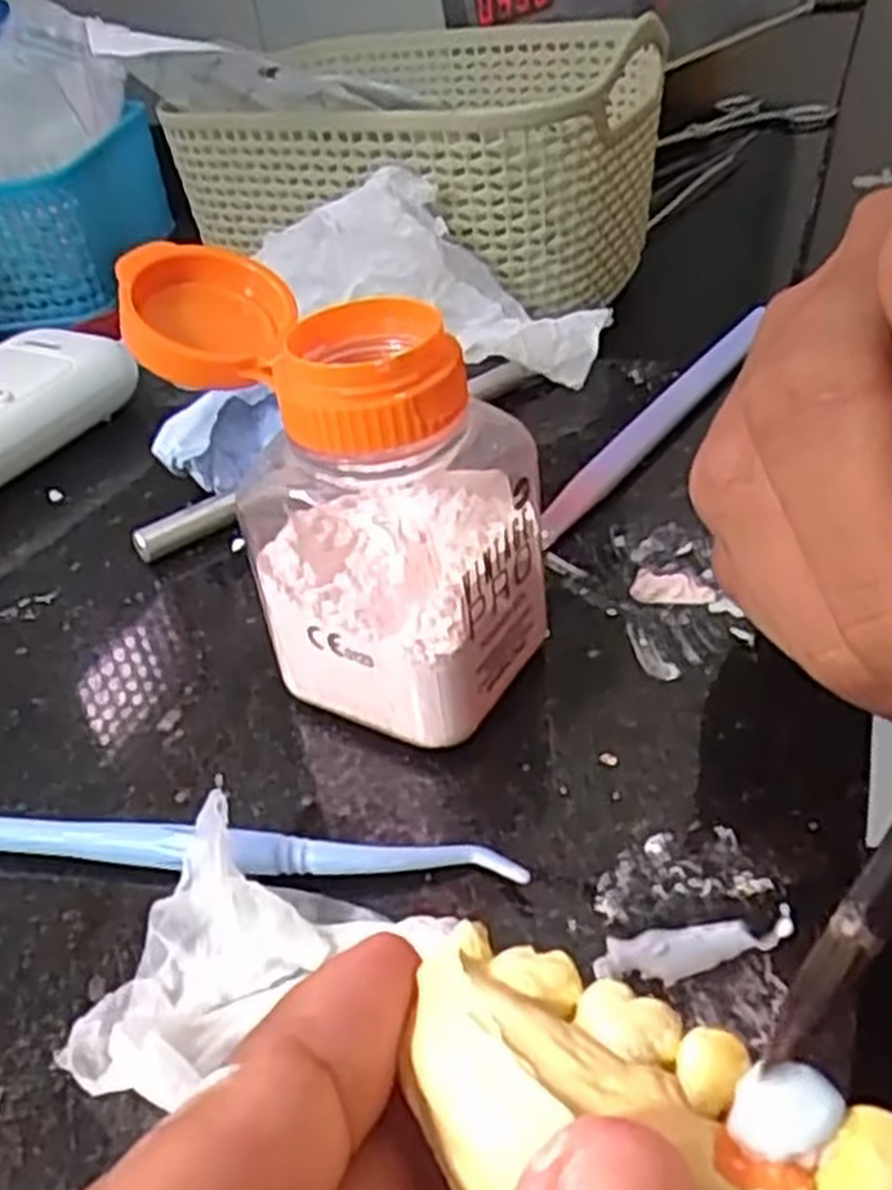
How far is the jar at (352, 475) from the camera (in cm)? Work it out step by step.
Edge pixels: (215, 245), (451, 746)
Physical size ≈ 9.6 cm
Apparent size = √((451 − 215)² + (746 − 245)²) = 554 px
Focal length ≈ 990 px
Distance from the camera = focal length × physical size / apparent size = 990 × 9.6 / 554 = 17.2 cm
